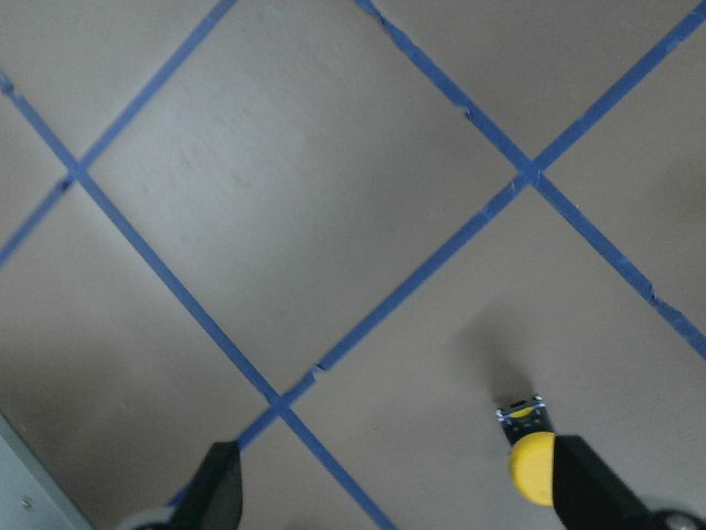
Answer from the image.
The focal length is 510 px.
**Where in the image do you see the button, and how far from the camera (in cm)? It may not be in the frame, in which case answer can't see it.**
(530, 459), 30 cm

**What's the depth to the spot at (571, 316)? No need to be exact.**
around 33 cm

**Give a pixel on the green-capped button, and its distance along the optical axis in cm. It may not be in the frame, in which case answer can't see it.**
can't see it

